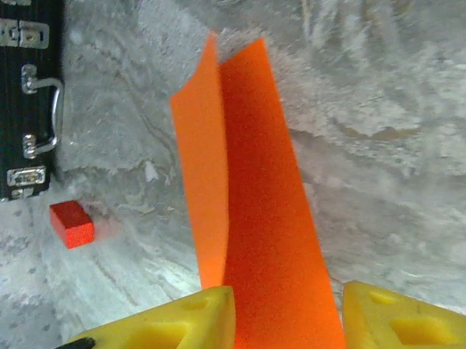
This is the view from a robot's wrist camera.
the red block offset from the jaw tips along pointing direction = 270 mm
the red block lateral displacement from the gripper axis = Left by 250 mm
